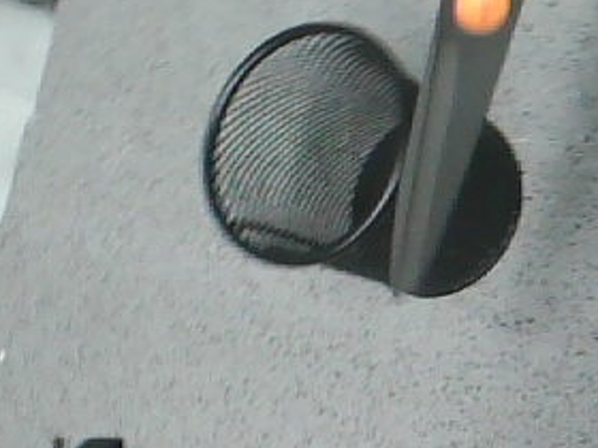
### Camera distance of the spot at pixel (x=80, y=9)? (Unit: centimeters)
About 59.7 centimeters

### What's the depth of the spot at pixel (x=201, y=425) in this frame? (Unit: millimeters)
About 484 millimeters

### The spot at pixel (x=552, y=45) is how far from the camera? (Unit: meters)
About 0.419 meters

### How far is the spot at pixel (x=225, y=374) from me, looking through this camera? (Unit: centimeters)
About 48.2 centimeters

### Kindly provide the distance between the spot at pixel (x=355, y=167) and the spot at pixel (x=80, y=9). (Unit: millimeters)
About 258 millimeters

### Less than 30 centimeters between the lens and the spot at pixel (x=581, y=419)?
No

